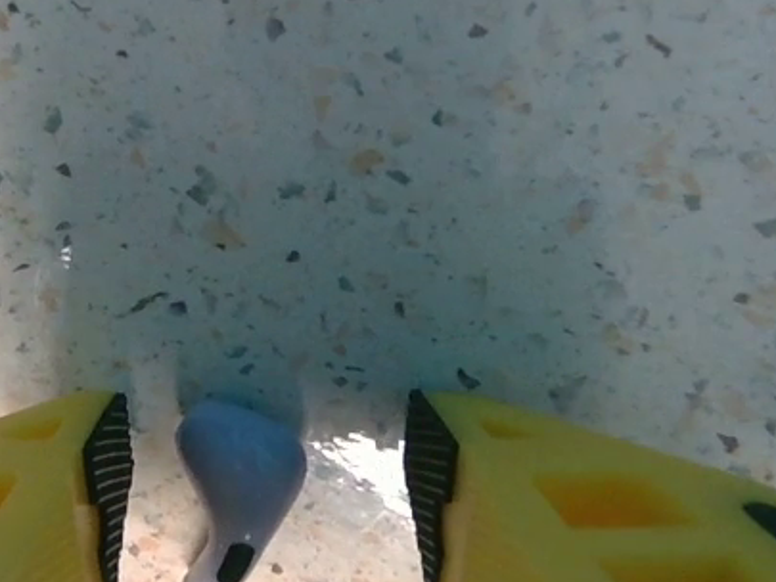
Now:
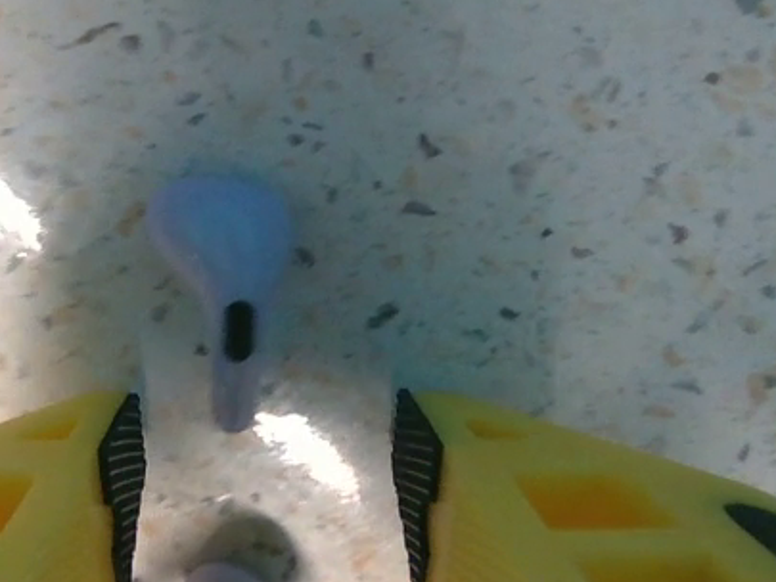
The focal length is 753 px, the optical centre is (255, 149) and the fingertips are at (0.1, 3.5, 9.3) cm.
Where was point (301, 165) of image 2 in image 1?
[349, 403]
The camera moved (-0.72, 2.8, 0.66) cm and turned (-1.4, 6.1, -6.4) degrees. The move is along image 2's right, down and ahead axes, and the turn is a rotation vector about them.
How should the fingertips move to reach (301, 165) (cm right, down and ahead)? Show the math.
In image 1: (349, 403)
Lens distortion: small
Without the rotation = (349, 403) rotated by (1.4, -6.1, 6.4) degrees = (241, 386)
Disparity in y = 386 - 165 = 221 px
Pixels from centre = 386 - 149 = 237 px
Depth = (focal length × move down - pixels from centre × move ahead) / disparity = (753 × 2.8 - 237 × 0.66) / 221 = (2108.4 - 156.42) / 221 = 1951.98 / 221 = 8.8 cm
Right of the camera = (x - centre x) × depth / focal length = (301 - 255) × 8.8 / 753 = 0.5 cm
Down from the camera = (y - centre y) × depth / focal length = (165 - 149) × 8.8 / 753 = 0.2 cm
From the fingertips = (right, down, depth) - fingertips = (0.5, 0.2, 8.8) - (0.1, 3.5, 9.3) = (0.4, -3.3, -0.5) cm
Would closing now pinch that exact spot? no
